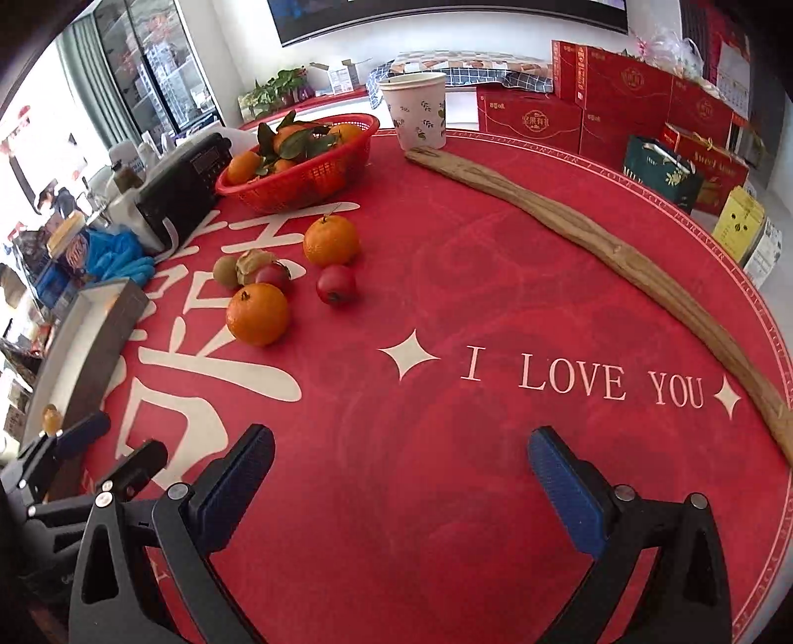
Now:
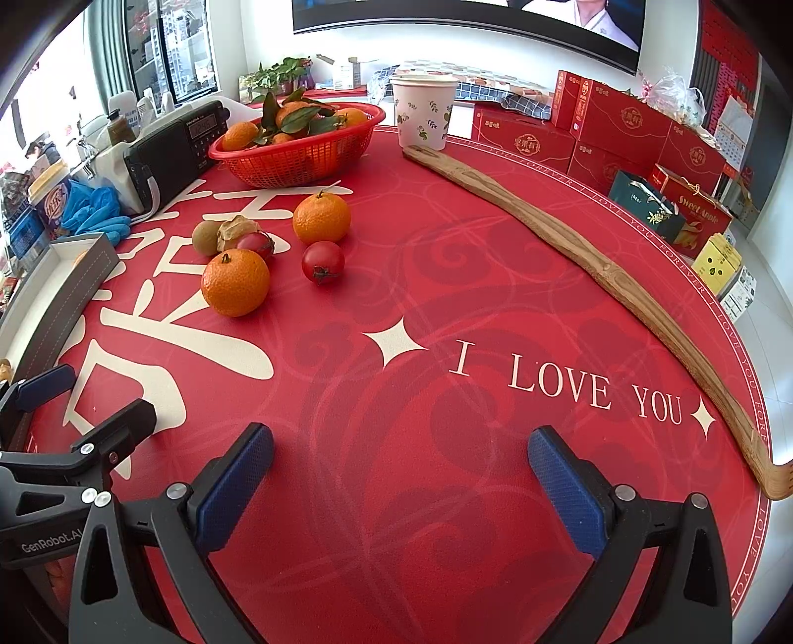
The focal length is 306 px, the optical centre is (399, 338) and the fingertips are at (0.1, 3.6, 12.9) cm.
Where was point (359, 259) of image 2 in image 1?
[370, 276]
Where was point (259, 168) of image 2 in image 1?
[266, 196]
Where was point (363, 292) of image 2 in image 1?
[376, 308]
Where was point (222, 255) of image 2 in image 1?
[241, 292]
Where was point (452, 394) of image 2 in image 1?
[464, 400]
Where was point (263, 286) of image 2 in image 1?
[282, 315]
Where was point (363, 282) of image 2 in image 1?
[376, 298]
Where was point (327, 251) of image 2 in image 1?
[338, 275]
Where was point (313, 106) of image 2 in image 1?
[307, 128]
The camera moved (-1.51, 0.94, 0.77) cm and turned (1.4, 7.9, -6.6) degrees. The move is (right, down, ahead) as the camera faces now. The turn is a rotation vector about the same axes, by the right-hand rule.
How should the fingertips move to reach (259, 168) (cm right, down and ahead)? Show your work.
Same point in image 1: (266, 196)
Lens distortion: too large to triangulate
Depth by eye ≈ 20.0 cm
Right of the camera ≈ -11.3 cm
Down from the camera ≈ -13.7 cm
From the fingertips = (right, down, depth) − fingertips = (-11.3, -13.7, 20.0) − (0.1, 3.6, 12.9) = (-11.4, -17.3, 7.1) cm
Is that point where the fingertips would close? no
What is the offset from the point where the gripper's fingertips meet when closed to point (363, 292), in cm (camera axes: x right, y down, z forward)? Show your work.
Same point in image 1: (376, 308)
Lens distortion: small
Without the rotation = (376, 308) rotated by (-1.4, -7.9, 6.6) degrees = (336, 310)
Parallax in x = 336 − 363 = -27 px
Pixels from centre = 336 − 399 = -63 px
Depth = (focal length × move right − pixels from centre × move ahead) ÷ parallax = (306 × (-1.51) − (-63) × 0.77) ÷ (-27) = (-462.06 − (-48.51)) ÷ (-27) = -413.55 ÷ (-27) = 15.3 cm
Right of the camera = (x − centre x) × depth ÷ focal length = (363 − 399) × 15.3 ÷ 306 = -1.8 cm
Down from the camera = (y − centre y) × depth ÷ focal length = (292 − 338) × 15.3 ÷ 306 = -2.3 cm
From the fingertips = (right, down, depth) − fingertips = (-1.8, -2.3, 15.3) − (0.1, 3.6, 12.9) = (-1.9, -5.9, 2.4) cm
Is that point where the fingertips would close? no
